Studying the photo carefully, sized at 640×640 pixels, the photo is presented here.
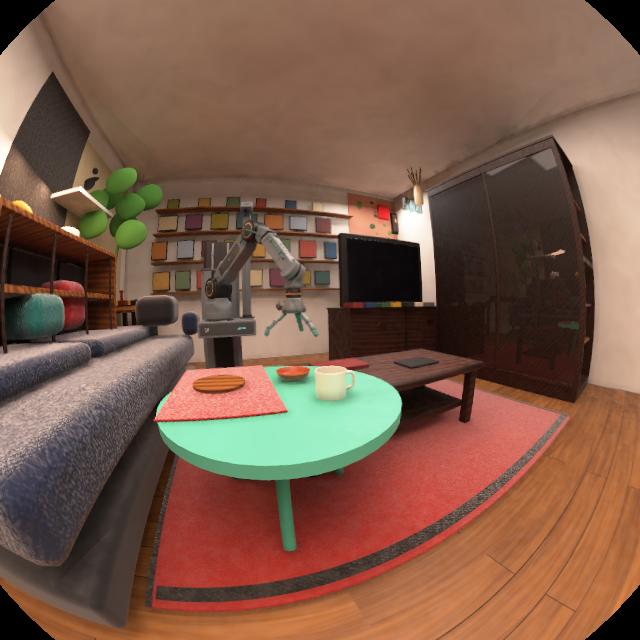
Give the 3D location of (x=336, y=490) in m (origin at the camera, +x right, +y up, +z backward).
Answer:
(0.065, -0.670, -0.825)

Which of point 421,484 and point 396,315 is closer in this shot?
point 421,484

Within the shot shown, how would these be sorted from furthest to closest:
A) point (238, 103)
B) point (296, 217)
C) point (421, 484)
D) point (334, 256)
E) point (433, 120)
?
point (334, 256) > point (296, 217) > point (433, 120) > point (238, 103) > point (421, 484)

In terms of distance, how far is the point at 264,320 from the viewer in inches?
135.67

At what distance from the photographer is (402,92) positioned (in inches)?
59.53

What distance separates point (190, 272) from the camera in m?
2.987

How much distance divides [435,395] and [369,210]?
3.420 metres

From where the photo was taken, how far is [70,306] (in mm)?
945

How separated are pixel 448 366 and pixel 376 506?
80.5 centimetres

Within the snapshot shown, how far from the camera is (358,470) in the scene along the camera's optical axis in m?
0.953

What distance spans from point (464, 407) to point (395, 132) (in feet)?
9.109

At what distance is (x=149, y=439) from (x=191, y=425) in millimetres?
524

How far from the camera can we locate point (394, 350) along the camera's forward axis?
2.440 m

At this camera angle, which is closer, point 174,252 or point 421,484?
point 421,484

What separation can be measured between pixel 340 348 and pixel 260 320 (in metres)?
1.425

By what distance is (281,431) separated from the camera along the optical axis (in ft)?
1.703

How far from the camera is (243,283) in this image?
55.63 inches

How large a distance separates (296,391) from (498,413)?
139.1 centimetres

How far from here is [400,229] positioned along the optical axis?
4.021 metres

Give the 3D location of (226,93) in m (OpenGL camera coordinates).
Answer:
(-0.832, 2.015, -1.466)

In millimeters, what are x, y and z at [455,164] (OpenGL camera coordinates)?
(1873, 2149, -2641)

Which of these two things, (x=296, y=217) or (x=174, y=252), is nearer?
(x=174, y=252)

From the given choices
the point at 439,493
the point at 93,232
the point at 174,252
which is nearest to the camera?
the point at 439,493
